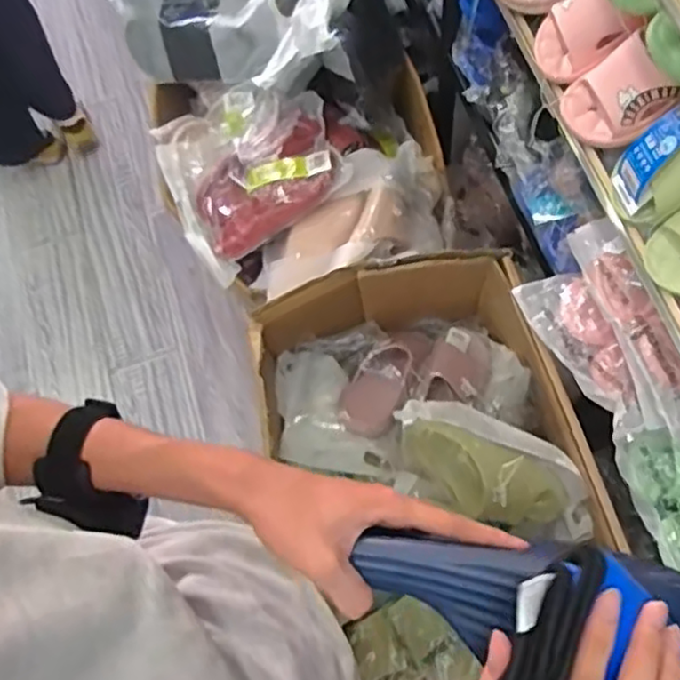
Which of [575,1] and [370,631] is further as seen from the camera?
[370,631]

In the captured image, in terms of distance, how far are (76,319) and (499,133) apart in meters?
1.315

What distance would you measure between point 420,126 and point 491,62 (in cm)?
28.4

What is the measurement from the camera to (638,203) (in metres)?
0.696

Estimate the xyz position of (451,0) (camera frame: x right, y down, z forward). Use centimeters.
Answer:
(18.4, -55.8, 103.8)

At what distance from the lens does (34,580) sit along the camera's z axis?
13.32 inches

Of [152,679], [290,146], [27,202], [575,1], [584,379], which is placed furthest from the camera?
[27,202]

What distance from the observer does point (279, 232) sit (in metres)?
1.191

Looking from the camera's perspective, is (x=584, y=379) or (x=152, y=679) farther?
(x=584, y=379)

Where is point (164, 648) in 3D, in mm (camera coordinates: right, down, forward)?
(-92, 167, 389)

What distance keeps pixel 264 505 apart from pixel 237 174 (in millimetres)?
872

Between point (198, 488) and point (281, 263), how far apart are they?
0.745 meters

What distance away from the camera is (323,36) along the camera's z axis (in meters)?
1.110

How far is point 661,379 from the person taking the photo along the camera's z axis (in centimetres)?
75.2

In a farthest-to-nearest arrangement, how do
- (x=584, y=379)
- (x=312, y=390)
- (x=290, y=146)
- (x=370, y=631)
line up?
1. (x=290, y=146)
2. (x=312, y=390)
3. (x=370, y=631)
4. (x=584, y=379)

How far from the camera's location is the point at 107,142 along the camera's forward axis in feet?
6.534

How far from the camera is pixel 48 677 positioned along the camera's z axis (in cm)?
31.9

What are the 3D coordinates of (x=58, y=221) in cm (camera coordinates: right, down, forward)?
(-77.2, -33.9, 196.3)

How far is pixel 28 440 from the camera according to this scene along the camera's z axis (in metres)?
0.466

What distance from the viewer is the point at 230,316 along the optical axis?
5.606 ft

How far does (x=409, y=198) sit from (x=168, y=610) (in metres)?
0.860

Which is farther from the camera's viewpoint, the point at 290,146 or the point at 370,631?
the point at 290,146

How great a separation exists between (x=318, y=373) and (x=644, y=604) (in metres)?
0.790
